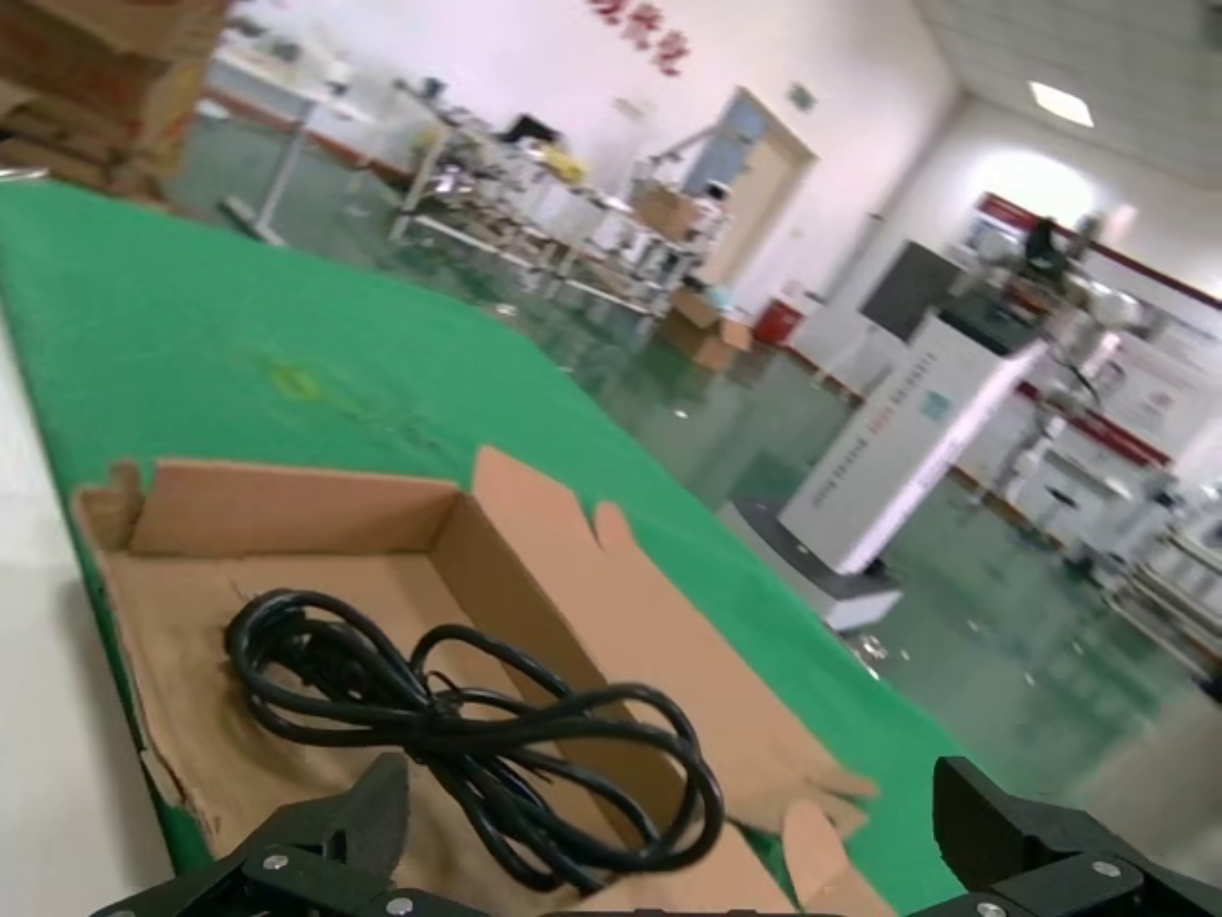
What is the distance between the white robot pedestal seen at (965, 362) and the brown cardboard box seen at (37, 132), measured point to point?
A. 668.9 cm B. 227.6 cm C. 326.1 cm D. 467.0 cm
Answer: B
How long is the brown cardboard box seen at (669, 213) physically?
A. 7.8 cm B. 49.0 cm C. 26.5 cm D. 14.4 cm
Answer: B
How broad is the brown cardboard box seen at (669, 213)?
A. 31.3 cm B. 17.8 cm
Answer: A
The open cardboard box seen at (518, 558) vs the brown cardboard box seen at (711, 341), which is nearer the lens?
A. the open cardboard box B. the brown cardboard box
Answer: A
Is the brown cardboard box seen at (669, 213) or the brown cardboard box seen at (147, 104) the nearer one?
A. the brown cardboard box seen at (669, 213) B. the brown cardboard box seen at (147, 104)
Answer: B
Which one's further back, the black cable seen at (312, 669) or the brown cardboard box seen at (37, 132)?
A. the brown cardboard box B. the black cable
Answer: A
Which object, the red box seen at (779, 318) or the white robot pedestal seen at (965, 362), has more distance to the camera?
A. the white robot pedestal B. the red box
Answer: B
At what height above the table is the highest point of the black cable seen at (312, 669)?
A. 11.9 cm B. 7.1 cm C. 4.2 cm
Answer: A
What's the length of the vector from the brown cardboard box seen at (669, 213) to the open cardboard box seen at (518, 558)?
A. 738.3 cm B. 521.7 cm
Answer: B
